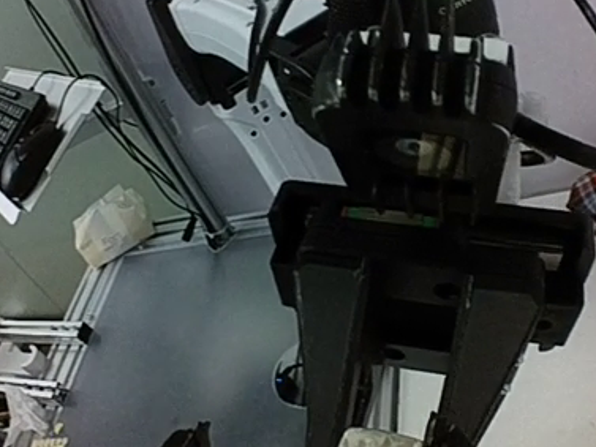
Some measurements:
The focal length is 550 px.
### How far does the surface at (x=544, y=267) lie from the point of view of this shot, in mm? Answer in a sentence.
The surface at (x=544, y=267) is at a depth of 144 mm.

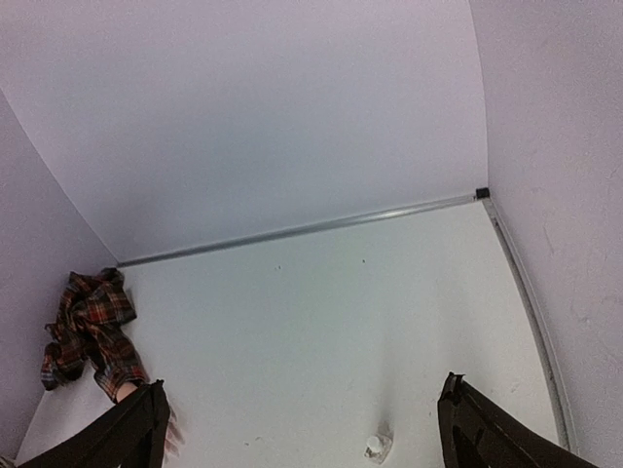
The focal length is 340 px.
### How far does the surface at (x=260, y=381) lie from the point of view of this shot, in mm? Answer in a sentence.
The surface at (x=260, y=381) is at a depth of 524 mm.

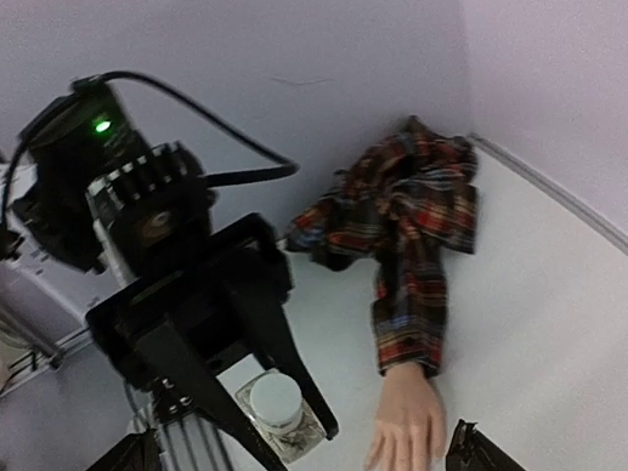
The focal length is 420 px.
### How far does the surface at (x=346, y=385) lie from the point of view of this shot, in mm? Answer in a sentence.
The surface at (x=346, y=385) is at a depth of 571 mm.

